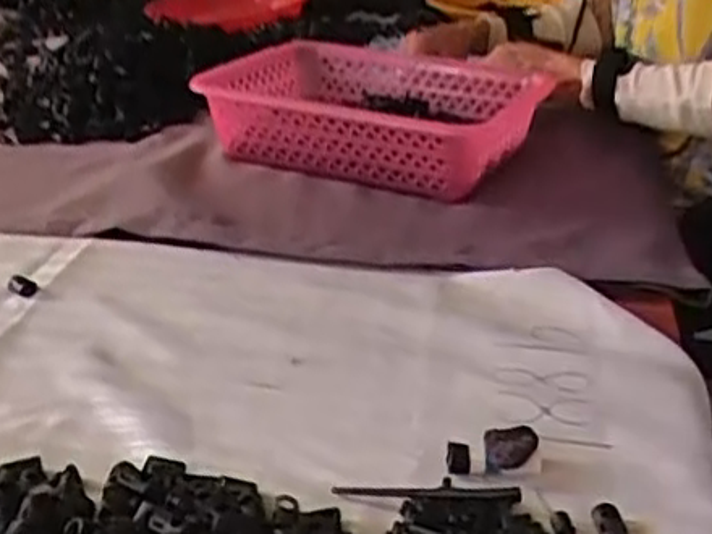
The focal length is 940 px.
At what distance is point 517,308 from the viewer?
1.838 feet

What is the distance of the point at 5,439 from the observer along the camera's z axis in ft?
1.632

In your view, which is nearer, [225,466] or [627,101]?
[225,466]

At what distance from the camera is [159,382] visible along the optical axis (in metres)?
0.544

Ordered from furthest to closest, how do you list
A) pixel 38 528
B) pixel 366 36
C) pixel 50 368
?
pixel 366 36 → pixel 50 368 → pixel 38 528

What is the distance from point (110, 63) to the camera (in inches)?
36.62

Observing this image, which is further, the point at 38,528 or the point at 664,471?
the point at 664,471

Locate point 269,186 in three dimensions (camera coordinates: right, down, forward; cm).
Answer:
(-7.2, -6.7, 78.6)

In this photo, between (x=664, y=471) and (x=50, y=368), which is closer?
(x=664, y=471)

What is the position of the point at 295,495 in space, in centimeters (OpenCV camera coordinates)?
(-3.0, 11.2, 46.2)

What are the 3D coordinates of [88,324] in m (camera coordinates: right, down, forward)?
(-0.169, 0.036, 0.599)

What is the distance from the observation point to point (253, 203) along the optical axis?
0.793 meters

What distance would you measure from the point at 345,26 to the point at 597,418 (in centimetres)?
74.2

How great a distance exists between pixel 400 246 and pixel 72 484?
28.1 centimetres

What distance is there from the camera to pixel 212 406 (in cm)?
52.1

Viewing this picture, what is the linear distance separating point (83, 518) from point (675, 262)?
371 millimetres

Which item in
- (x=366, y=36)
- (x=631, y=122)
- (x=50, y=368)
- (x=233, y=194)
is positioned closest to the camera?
(x=50, y=368)

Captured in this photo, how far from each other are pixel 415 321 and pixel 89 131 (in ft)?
1.489

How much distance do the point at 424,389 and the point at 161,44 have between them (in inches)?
24.00

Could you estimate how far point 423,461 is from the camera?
0.475 meters

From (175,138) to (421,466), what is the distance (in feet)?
1.692

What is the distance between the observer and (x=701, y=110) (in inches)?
22.11

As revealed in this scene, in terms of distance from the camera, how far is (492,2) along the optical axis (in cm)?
89.7
